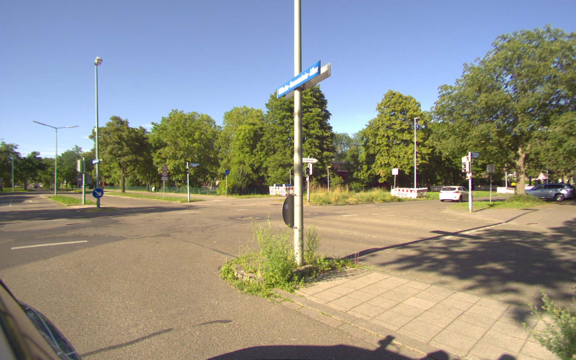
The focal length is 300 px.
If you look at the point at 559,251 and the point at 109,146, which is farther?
the point at 109,146

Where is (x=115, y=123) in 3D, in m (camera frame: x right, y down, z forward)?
(-26.05, -8.28, 46.25)

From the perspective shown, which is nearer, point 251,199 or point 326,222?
point 326,222

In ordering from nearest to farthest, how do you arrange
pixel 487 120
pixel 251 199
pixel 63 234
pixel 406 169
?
1. pixel 63 234
2. pixel 487 120
3. pixel 251 199
4. pixel 406 169

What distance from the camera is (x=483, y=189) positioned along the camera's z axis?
236 feet

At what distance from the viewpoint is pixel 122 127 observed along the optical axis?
156ft

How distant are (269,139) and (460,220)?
36646mm

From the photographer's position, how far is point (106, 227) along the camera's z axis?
10.6 meters

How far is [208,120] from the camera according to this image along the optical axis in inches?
2905

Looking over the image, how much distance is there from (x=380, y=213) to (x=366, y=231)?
26.8 feet

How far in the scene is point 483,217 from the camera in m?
14.8

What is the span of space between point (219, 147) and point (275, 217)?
57.8m

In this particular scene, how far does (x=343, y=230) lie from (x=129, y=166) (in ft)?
134

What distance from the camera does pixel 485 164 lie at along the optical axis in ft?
64.6

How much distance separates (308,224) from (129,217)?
8.92m

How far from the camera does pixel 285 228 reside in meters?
10.4

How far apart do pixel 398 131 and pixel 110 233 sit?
169 ft

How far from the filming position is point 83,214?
1600cm

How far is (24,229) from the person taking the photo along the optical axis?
10.3m

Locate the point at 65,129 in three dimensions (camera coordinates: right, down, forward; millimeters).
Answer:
(-27445, -6033, 37605)

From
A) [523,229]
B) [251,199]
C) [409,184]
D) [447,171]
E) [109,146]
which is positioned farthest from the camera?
[447,171]

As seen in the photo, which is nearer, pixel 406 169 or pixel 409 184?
pixel 406 169

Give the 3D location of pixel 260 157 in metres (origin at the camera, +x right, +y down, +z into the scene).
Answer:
(-3.70, -3.34, 47.80)
